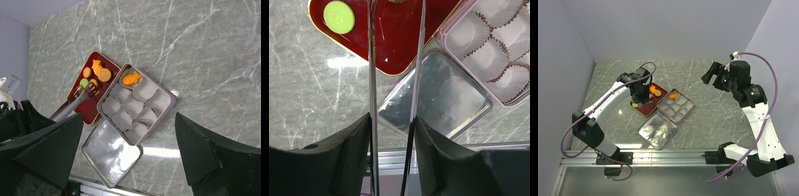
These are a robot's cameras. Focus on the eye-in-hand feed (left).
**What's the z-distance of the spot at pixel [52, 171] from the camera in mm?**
approx. 96 millimetres

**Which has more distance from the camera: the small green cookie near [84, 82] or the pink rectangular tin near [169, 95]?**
the small green cookie

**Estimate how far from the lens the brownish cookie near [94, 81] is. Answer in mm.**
approx. 578 millimetres

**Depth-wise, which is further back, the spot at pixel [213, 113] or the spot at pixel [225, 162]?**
the spot at pixel [213, 113]

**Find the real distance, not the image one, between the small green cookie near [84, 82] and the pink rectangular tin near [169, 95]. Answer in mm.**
approx. 341 millimetres

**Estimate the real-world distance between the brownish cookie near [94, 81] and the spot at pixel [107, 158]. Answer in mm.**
approx. 275 millimetres

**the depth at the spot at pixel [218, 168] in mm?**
approx. 71 millimetres

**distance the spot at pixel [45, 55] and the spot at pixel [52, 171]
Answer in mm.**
approx. 789 millimetres

